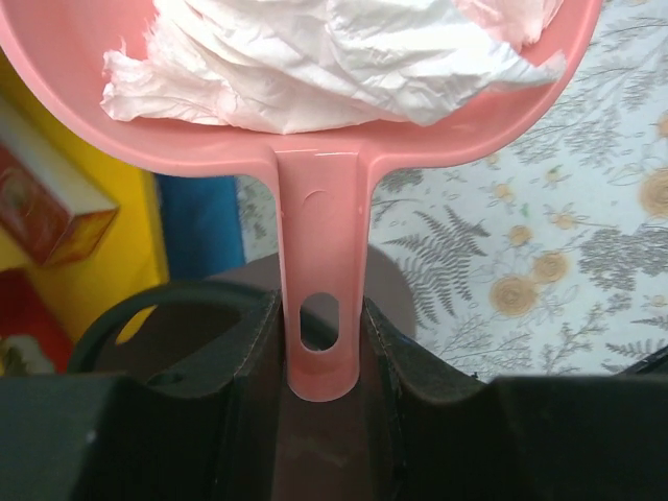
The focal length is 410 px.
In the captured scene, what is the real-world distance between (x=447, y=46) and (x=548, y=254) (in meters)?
0.327

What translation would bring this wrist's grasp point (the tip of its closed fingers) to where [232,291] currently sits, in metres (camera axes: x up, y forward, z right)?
(0.002, 0.029, -0.039)

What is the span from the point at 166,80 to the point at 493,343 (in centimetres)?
37.5

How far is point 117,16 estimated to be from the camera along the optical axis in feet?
0.350

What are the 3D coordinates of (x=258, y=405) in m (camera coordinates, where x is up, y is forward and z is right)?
(-0.030, 0.081, -0.013)

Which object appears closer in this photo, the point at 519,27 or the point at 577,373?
the point at 519,27

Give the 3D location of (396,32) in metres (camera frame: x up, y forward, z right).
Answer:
(0.049, 0.089, 0.015)

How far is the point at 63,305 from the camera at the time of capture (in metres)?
0.340

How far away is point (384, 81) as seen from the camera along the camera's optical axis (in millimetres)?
93

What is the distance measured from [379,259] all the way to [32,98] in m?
0.305

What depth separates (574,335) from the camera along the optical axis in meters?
0.371

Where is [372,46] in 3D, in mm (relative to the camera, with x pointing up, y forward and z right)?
(46, 90, 10)

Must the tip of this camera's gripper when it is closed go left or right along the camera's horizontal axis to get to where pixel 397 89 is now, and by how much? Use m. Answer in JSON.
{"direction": "right", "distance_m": 0.018}

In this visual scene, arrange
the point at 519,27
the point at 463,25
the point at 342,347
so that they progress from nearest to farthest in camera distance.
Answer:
1. the point at 463,25
2. the point at 519,27
3. the point at 342,347

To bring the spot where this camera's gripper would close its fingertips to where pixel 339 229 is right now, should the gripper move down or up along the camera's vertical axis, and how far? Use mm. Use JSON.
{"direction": "up", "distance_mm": 25}

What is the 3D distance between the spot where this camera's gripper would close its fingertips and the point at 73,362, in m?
0.148

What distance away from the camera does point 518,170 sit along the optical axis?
0.357 m

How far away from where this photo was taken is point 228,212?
0.433 metres

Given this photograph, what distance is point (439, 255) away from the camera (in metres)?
0.390

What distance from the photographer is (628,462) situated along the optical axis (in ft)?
0.099

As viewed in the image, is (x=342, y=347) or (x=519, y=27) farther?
(x=342, y=347)

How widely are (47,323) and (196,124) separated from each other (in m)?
0.311

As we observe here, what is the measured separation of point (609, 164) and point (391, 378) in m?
0.357

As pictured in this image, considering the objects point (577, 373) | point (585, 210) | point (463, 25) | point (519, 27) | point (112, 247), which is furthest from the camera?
point (577, 373)

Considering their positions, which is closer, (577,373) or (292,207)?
(292,207)

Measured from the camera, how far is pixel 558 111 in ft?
1.112
